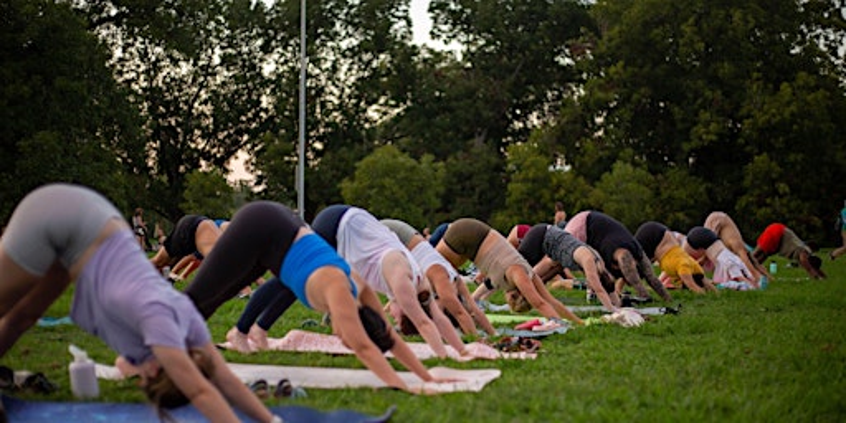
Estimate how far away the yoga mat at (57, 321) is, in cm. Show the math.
Edges: (36, 322), (72, 321)
Physical size ≈ 37.8 cm
Size in the image = √((72 − 36)² + (322 − 321)²) = 36 px
Focal length ≈ 990 px
Depth = focal length × physical size / size in the image = 990 × 37.8 / 36 = 1039.5 cm
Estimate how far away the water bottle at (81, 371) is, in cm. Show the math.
Edges: (73, 344), (80, 398)
Physical size ≈ 34.8 cm
Size in the image = √((80 − 73)² + (398 − 344)²) = 54 px
Depth = focal length × physical size / size in the image = 990 × 34.8 / 54 = 638.0 cm
